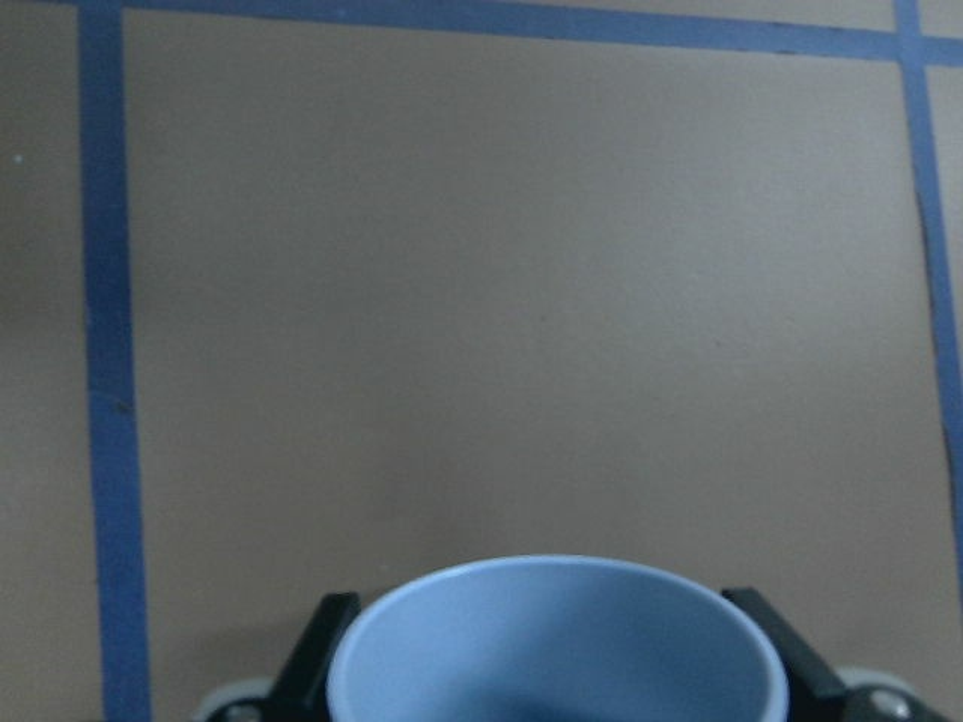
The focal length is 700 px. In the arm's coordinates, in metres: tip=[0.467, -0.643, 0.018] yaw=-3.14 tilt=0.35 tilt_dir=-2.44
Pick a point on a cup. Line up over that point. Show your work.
Cup: at (513, 638)
Where the gripper would land: (535, 613)
Offset right in the picture ≈ -0.005 m
Offset up in the picture ≈ -0.005 m
Picture right, in the arm's axes = (cos(yaw), sin(yaw)) = (cos(-3.14), sin(-3.14)) = (-1.000, -0.002)
Picture up, in the arm's axes = (-sin(yaw), cos(yaw)) = (0.002, -1.000)
Move = offset right × picture right + offset up × picture up = -0.005 × (-1.000, -0.002) + (-0.005) × (0.002, -1.000) = (0.005, 0.005) m
Goal = tip + move = (0.467, -0.643) + (0.005, 0.005) = (0.472, -0.638) m
Distance to move = √(0.005² + 0.005²) = 0.007 m
Lined up already (within 0.02 m)? 0.007 < 0.02, so yes
